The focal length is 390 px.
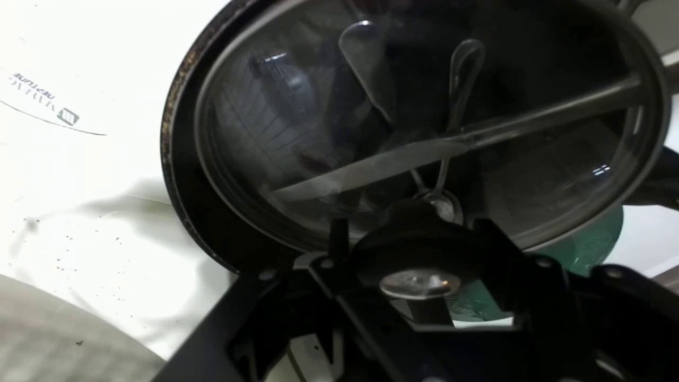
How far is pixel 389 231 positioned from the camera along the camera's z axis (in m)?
0.149

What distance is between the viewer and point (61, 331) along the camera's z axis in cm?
48.5

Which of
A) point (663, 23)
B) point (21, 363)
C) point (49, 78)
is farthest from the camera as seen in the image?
point (21, 363)

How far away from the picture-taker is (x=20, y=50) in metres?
0.234

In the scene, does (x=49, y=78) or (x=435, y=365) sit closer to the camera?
(x=435, y=365)

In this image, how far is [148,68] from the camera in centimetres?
25.8

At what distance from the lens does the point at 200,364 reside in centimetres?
8.3

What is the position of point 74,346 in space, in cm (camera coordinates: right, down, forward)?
(-33.3, 19.1, 48.5)

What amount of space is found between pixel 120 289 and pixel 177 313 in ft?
0.150

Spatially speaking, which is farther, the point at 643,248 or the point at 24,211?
the point at 643,248

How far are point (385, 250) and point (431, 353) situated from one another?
0.068 meters

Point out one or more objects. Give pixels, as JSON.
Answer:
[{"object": "see-through lid", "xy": [503, 175]}]

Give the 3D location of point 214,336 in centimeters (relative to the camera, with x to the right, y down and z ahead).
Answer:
(-3.0, 3.4, 9.1)

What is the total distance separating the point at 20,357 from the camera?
44.3 cm

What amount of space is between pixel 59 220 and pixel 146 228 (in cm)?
5.3

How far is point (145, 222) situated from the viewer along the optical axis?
0.910 feet

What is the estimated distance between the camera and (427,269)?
147 mm

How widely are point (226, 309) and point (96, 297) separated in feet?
0.819
